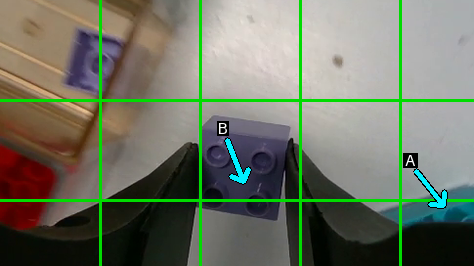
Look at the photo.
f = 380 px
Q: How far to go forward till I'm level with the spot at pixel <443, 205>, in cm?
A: 0.9 cm
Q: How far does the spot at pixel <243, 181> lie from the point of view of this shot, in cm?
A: 14.4 cm
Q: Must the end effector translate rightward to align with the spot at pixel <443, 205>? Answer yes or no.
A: Yes
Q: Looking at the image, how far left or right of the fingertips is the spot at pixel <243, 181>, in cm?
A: Right 0.1 cm
